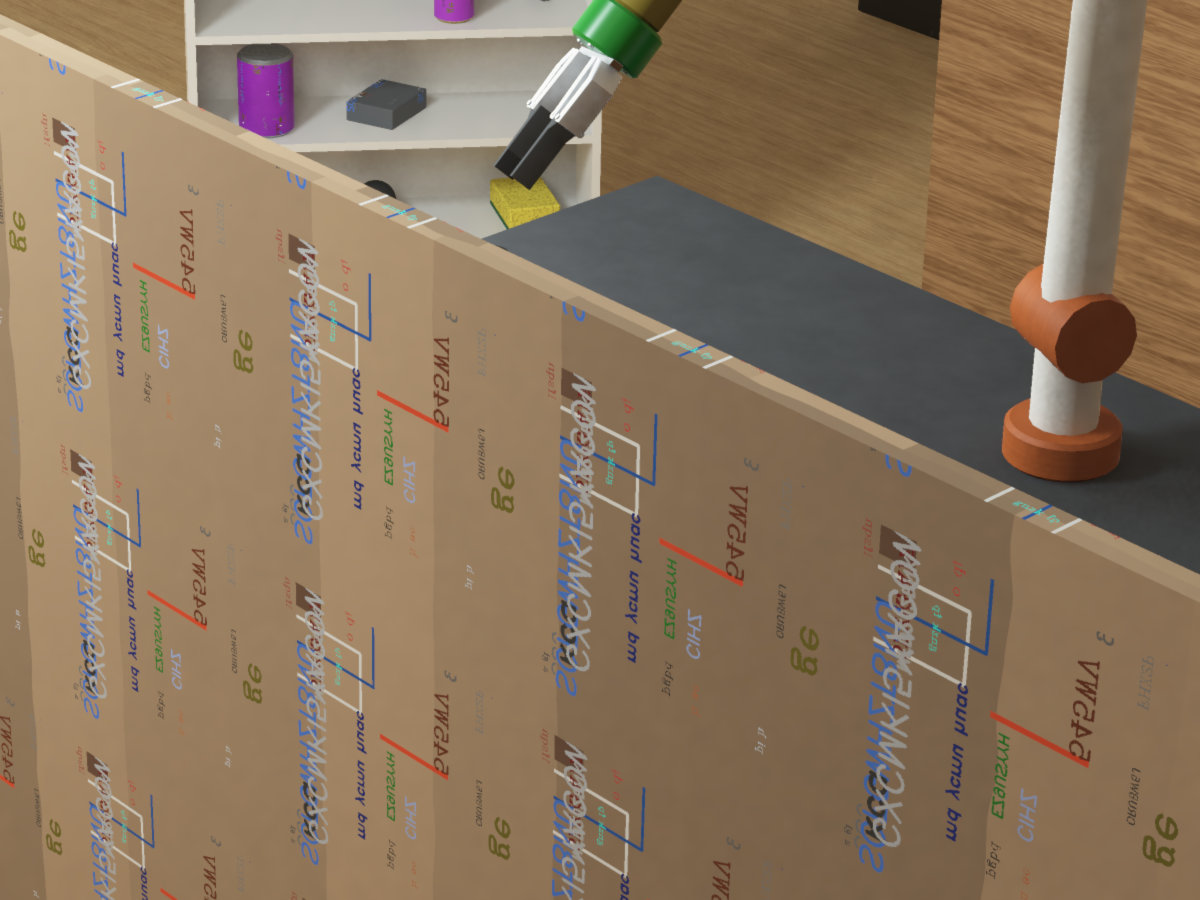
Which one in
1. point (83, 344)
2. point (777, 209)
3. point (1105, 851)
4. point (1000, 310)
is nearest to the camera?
point (1105, 851)

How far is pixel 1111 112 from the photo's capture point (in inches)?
108.27

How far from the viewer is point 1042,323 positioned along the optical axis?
283.6 centimetres

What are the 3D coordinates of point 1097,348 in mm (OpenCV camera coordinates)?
(400, -82, 2832)

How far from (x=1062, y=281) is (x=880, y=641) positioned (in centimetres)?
115.2

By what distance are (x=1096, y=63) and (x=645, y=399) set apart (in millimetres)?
1046

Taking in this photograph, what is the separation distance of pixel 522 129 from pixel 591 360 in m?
0.851

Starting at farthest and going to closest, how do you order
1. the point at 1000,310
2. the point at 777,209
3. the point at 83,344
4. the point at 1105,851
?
1. the point at 777,209
2. the point at 1000,310
3. the point at 83,344
4. the point at 1105,851

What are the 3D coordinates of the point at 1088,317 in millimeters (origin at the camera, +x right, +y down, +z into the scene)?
(390, -106, 2815)

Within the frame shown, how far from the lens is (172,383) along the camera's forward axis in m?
2.112

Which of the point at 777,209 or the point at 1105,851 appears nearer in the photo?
the point at 1105,851

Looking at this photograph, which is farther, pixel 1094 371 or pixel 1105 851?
pixel 1094 371

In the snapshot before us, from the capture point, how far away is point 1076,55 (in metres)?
2.741

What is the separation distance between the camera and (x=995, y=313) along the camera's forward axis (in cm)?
483.1

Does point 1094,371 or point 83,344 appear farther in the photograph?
point 1094,371

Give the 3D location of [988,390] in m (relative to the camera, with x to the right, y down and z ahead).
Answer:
(0.334, -0.051, 3.027)

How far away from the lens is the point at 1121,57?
2.730 metres

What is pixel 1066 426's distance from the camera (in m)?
2.875

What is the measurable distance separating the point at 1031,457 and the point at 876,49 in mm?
3091

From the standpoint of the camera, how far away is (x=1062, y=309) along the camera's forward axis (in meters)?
2.820

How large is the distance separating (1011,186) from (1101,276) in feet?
6.353

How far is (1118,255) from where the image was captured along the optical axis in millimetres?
4633

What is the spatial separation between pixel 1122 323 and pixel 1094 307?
0.107 ft
